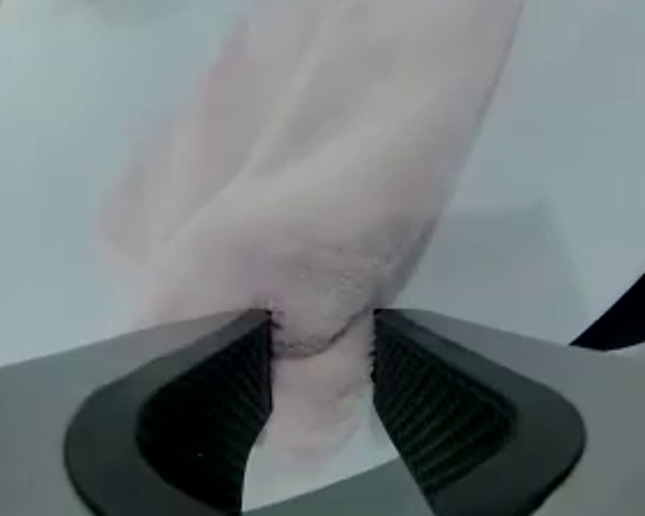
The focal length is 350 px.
(1) The towel located at (369, 54): less than 70 mm from camera?
A) Yes
B) No
Solution: B
(2) Estimate the depth separation of the point at (49, 137) relative to the point at (365, 49).
A) 60 mm
B) 38 mm
Solution: B
(3) Kindly provide the distance between the point at (468, 127) and the towel located at (369, 54).
A) 57 mm
B) 93 mm
Solution: A
(4) Is distance camera to the point at (346, 459) smaller than 88 mm?
A) No
B) Yes
Solution: A
(5) From the viewpoint of this shot, is the point at (551, 180) under 50 mm away?
A) Yes
B) No
Solution: B
(6) Give the depth of the point at (328, 353) relative to the camera.
A) 132 mm
B) 63 mm
Solution: A
(7) What depth does the camera see the point at (620, 344) at?
A) 17 mm
B) 110 mm
C) 32 mm
D) 60 mm
Solution: B
(8) Estimate the distance from the camera to the point at (468, 127).
A) 126 mm
B) 39 mm
C) 85 mm
D) 57 mm
Solution: A
